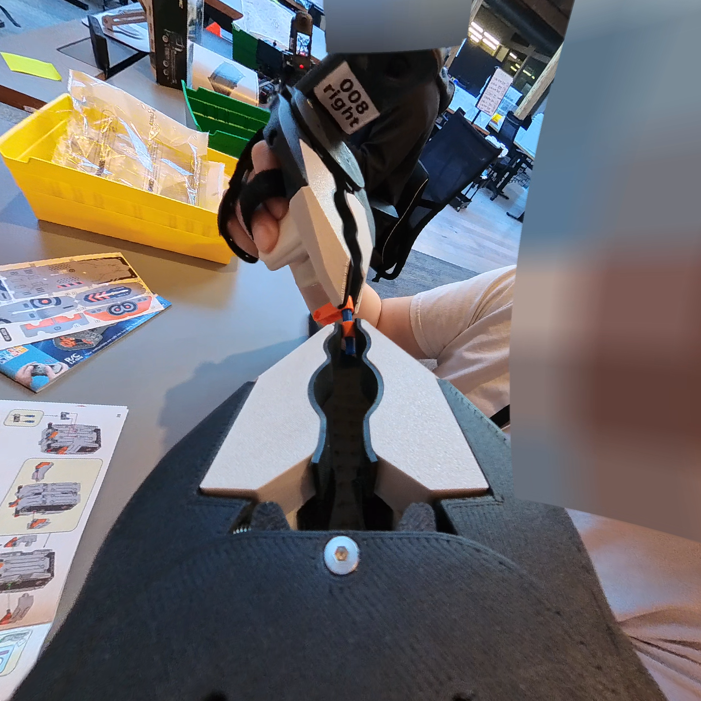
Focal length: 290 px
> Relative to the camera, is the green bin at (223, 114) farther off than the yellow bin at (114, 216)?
yes
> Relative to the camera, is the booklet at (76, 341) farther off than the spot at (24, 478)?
yes
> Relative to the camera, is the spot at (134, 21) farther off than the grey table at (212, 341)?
yes
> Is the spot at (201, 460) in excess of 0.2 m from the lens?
no
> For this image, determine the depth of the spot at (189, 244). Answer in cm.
49.4 cm
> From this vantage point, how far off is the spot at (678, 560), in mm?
197 mm
